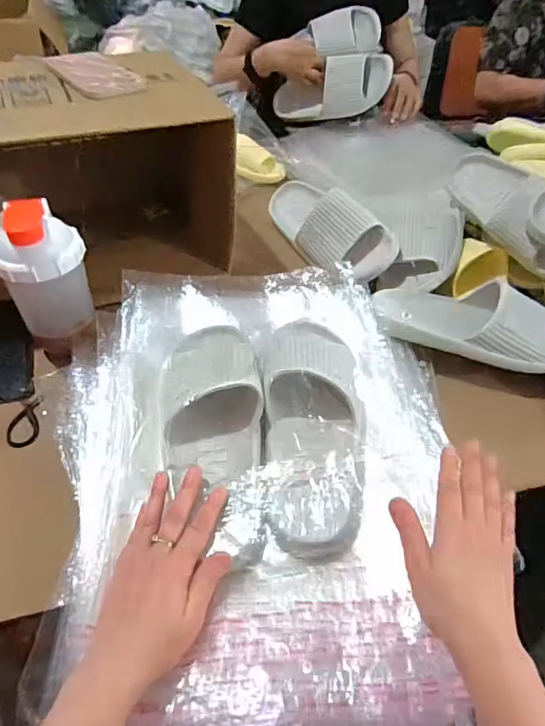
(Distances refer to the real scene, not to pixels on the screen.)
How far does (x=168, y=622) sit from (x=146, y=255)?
50.5 centimetres

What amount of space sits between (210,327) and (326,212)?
0.968 feet

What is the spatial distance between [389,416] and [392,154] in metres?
0.846

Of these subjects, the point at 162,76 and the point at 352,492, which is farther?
the point at 162,76

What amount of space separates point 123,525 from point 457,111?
1.797 meters

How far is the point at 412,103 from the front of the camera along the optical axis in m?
1.168

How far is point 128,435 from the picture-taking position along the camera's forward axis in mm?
503

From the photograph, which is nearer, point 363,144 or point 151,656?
point 151,656

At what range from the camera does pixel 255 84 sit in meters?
1.227

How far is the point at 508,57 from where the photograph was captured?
1.392 metres

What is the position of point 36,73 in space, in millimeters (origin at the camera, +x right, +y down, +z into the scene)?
(-327, -400, 677)

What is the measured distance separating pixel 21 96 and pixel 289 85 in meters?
0.755

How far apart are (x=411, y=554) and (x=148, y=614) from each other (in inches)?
8.43

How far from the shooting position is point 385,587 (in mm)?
426

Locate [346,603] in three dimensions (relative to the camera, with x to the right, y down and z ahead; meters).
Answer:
(0.063, 0.205, 0.418)

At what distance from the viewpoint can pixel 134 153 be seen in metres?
0.646

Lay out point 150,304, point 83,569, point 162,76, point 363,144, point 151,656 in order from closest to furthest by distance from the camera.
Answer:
point 151,656 < point 83,569 < point 150,304 < point 162,76 < point 363,144

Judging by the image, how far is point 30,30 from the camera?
7.288ft

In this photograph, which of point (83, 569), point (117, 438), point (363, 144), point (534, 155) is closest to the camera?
point (83, 569)

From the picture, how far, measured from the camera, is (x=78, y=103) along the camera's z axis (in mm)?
618

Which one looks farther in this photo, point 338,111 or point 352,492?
point 338,111

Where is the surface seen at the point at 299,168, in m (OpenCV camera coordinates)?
(0.056, -0.400, 1.008)

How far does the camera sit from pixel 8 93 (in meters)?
0.621
